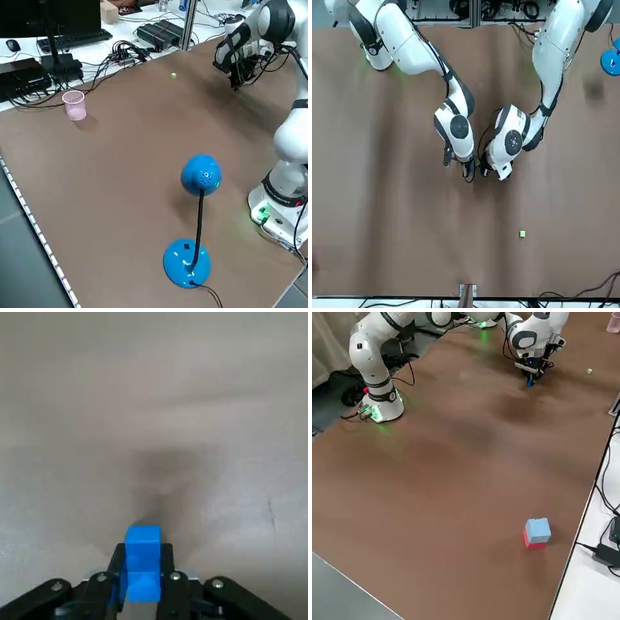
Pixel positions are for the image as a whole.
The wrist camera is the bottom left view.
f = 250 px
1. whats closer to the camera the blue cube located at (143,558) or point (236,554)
the blue cube located at (143,558)
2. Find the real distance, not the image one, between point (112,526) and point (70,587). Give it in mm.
approximately 53 mm
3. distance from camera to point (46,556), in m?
approximately 0.163 m
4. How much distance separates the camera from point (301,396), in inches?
approximately 5.7 in
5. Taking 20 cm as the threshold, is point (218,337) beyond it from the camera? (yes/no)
no
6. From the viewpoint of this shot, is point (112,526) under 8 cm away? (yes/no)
no
